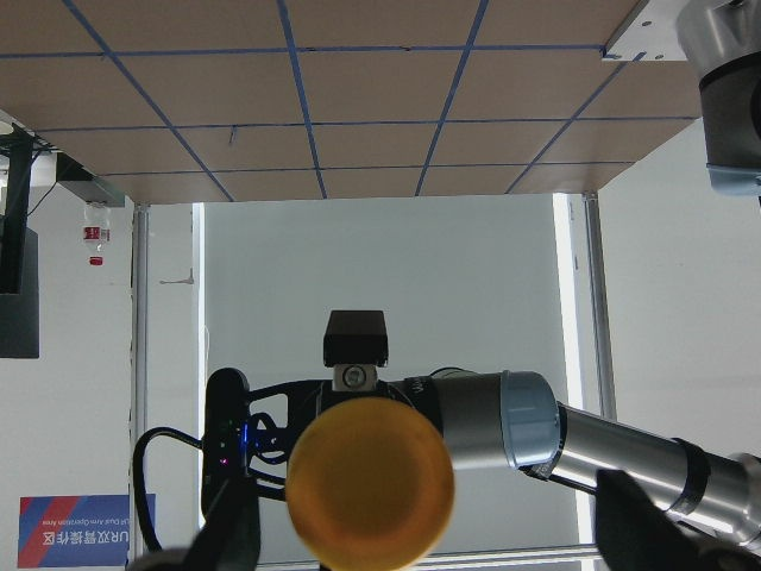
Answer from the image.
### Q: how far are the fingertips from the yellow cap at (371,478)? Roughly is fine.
Around 0.03 meters.

